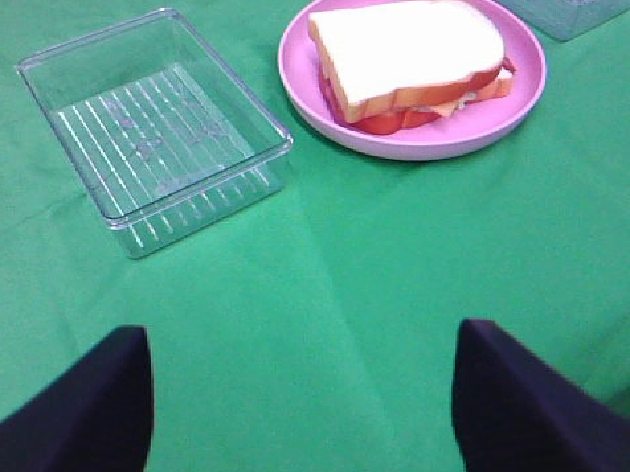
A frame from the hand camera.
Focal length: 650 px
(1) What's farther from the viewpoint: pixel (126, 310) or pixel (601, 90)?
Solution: pixel (601, 90)
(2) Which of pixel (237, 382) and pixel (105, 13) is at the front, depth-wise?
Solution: pixel (237, 382)
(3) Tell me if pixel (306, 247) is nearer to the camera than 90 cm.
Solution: Yes.
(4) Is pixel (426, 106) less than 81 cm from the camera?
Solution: Yes.
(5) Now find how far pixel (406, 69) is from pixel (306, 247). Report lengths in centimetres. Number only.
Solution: 15.3
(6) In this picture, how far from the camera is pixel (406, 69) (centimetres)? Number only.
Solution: 47.4
